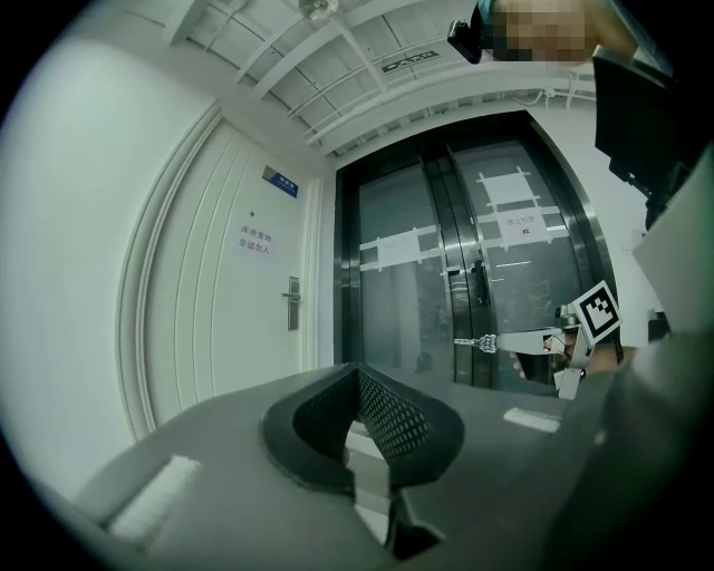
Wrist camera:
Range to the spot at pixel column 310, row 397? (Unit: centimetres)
6.6 centimetres
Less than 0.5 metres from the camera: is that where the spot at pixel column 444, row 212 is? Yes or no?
no
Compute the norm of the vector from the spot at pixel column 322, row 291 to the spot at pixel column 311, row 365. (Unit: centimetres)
51.3 centimetres
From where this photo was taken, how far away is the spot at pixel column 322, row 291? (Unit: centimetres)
120.2 centimetres
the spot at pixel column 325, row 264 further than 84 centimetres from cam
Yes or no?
yes
